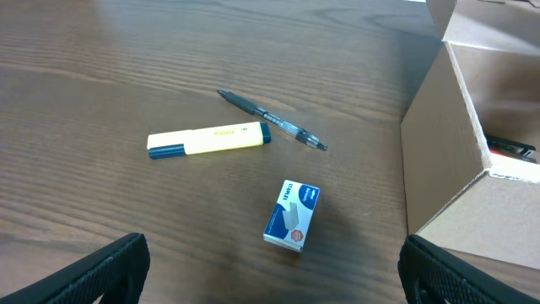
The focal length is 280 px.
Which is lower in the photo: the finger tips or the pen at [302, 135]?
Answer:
The finger tips
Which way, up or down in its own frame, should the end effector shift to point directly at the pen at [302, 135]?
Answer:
Down
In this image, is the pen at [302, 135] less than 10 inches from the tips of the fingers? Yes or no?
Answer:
Yes
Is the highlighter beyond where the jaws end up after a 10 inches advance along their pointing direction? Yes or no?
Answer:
No
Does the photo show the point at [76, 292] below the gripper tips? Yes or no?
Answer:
Yes
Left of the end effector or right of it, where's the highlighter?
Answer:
Left
